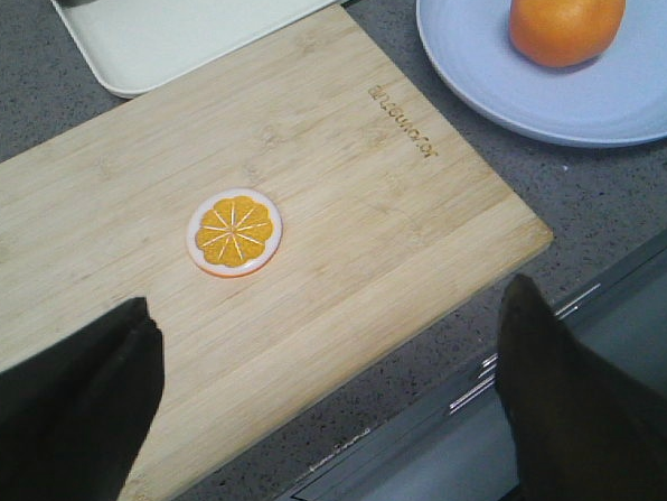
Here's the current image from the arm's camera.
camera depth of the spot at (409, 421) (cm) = 31
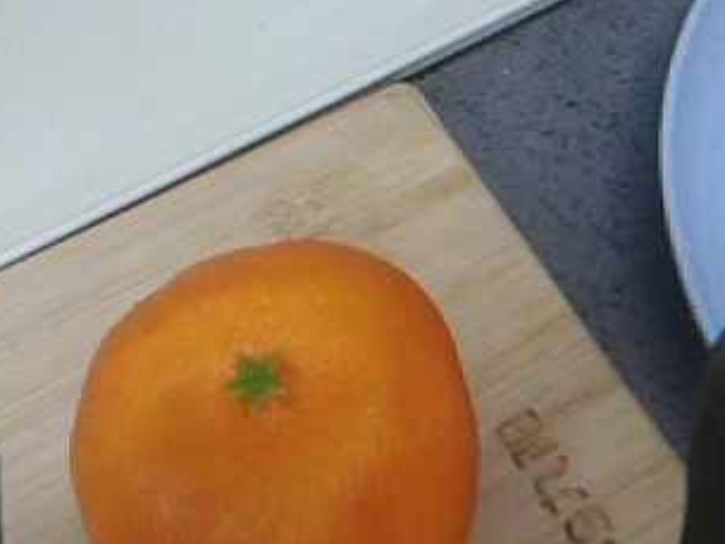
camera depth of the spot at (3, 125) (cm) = 29
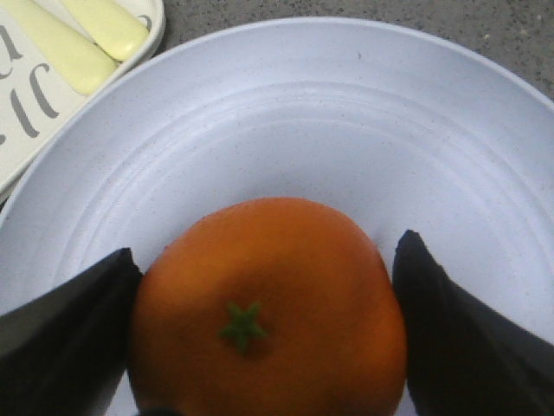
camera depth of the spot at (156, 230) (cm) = 17
